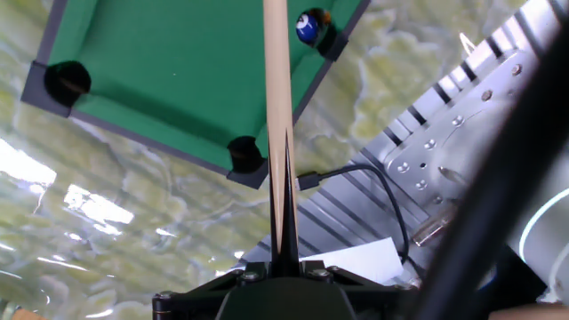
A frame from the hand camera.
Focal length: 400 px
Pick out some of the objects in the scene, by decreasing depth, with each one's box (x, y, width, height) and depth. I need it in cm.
1. silver metal plate: [386, 51, 151, 163], 53.9 cm
2. black cable: [297, 164, 113, 100], 53.0 cm
3. white paper: [301, 237, 103, 47], 52.4 cm
4. green mini pool table: [22, 0, 347, 188], 38.5 cm
5. blue billiard ball: [296, 14, 23, 30], 38.3 cm

